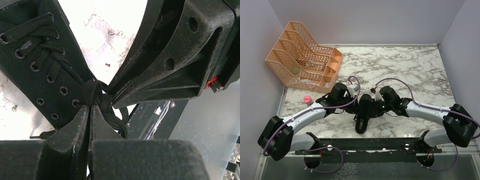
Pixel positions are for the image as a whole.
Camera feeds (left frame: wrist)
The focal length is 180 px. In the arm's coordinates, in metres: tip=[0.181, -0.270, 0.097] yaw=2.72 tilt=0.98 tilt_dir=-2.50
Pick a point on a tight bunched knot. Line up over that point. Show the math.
Tight bunched knot: pixel (92, 92)
Where the gripper would land: (75, 105)
Error right in the picture: about 0.005 m
Error up in the picture: about 0.014 m
Picture right, in the arm's axes = (cos(yaw), sin(yaw)) = (cos(2.72), sin(2.72)) = (-0.912, 0.409)
Picture up, in the arm's axes = (-sin(yaw), cos(yaw)) = (-0.409, -0.912)
Move = error right * picture right + error up * picture up = 0.005 * (-0.912, 0.409) + 0.014 * (-0.409, -0.912) = (-0.010, -0.011) m
Goal = tip + move = (0.181, -0.270) + (-0.010, -0.011) = (0.171, -0.281) m
Distance to move = sqrt((-0.010)^2 + (-0.011)^2) = 0.015 m
Already lined up (within 0.02 m)? 0.015 < 0.02, so yes
